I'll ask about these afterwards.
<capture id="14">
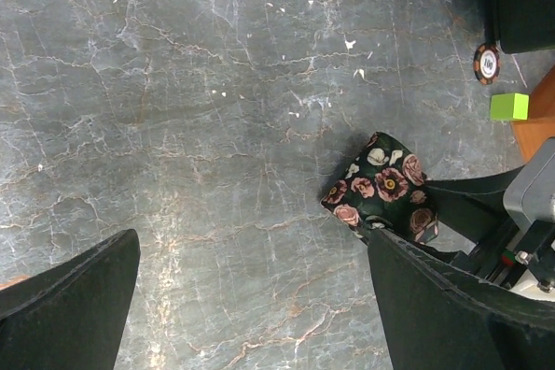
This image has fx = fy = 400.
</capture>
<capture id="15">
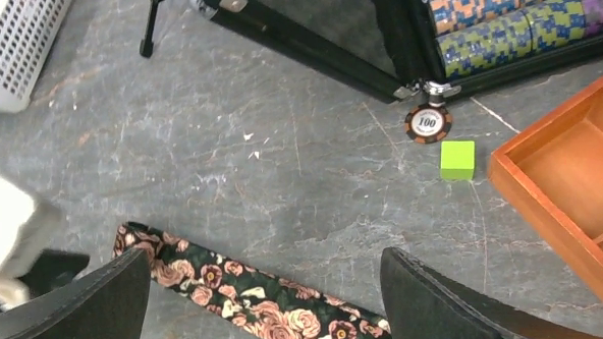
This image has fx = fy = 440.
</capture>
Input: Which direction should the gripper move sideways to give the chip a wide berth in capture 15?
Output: left
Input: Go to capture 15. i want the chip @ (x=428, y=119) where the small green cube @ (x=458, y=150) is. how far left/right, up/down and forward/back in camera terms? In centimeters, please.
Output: 1.0 cm right, 3.3 cm down and 4.1 cm back
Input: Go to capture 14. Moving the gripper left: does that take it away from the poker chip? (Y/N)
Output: Y
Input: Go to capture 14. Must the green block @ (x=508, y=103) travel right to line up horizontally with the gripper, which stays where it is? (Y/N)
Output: N
